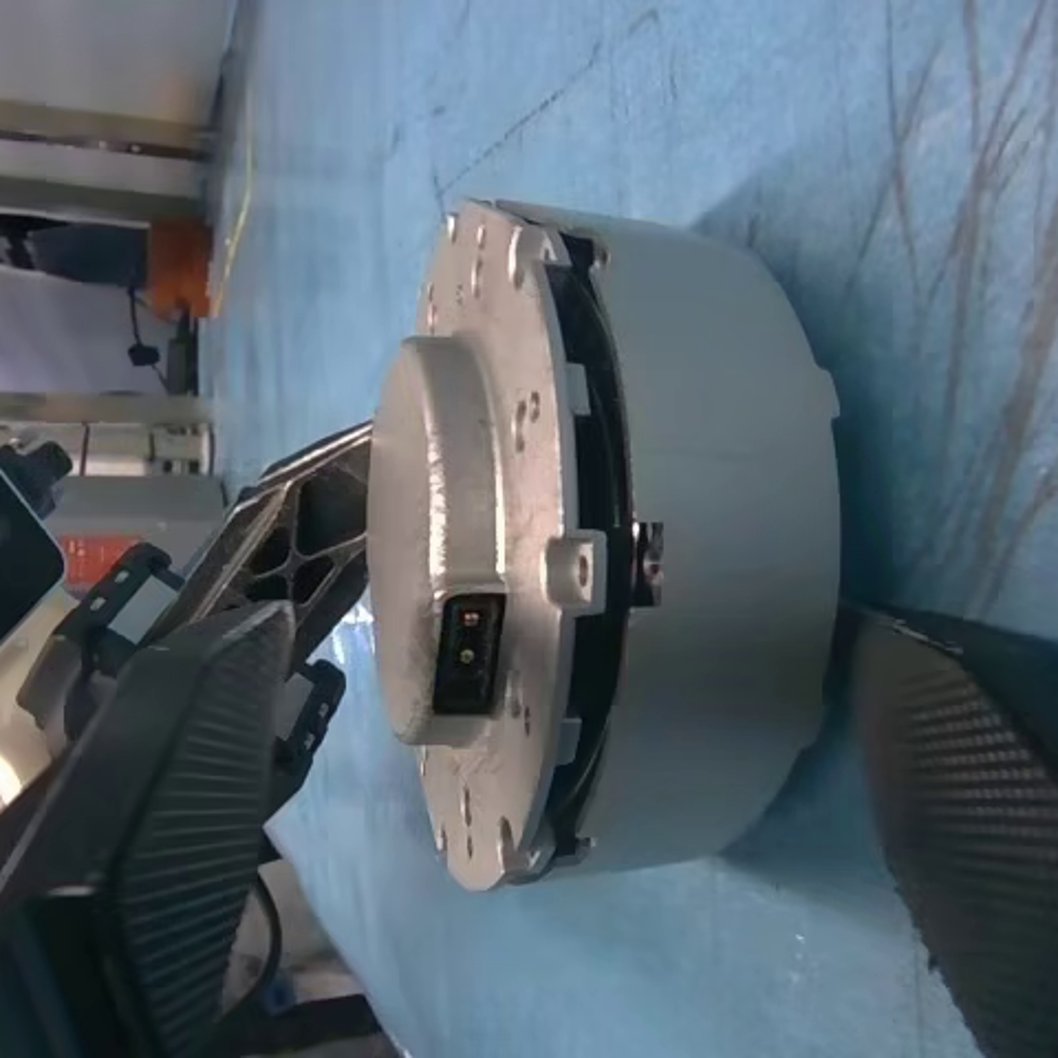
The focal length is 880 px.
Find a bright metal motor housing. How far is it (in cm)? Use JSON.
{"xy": [609, 384], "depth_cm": 9.1}
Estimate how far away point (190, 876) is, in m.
0.071
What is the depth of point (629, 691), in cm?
8.9
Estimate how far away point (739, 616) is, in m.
0.088
